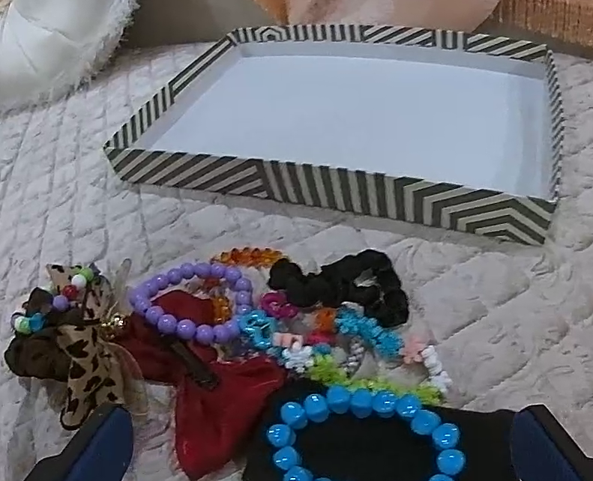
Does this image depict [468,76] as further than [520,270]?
Yes

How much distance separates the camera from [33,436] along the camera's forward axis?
21.7 cm

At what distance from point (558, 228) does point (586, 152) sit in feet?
0.309

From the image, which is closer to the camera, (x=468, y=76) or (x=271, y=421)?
(x=271, y=421)

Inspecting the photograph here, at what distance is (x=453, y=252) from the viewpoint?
0.839 ft

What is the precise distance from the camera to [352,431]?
0.161 metres

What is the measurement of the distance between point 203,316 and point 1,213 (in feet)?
0.998

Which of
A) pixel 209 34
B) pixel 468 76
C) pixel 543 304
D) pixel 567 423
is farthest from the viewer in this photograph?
pixel 209 34

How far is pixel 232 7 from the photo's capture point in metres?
0.591

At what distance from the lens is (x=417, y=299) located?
237mm

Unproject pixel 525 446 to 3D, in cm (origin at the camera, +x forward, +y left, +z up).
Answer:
(9.5, -5.6, -5.0)

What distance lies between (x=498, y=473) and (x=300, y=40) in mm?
441

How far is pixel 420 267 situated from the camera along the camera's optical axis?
0.826 feet

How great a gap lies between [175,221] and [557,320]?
0.254 m

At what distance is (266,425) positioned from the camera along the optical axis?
0.177m

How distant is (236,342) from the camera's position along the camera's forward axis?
0.229 meters

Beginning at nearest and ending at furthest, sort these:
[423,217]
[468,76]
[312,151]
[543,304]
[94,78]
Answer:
1. [543,304]
2. [423,217]
3. [312,151]
4. [468,76]
5. [94,78]

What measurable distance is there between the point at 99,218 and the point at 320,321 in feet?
0.708

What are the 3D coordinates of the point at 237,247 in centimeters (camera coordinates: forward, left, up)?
(29.1, 3.7, -0.4)

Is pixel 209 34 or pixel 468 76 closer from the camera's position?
pixel 468 76

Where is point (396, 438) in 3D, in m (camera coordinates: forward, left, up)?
(0.154, -0.036, -0.072)

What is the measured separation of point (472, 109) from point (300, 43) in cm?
20.4

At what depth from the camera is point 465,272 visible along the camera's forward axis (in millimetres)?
244
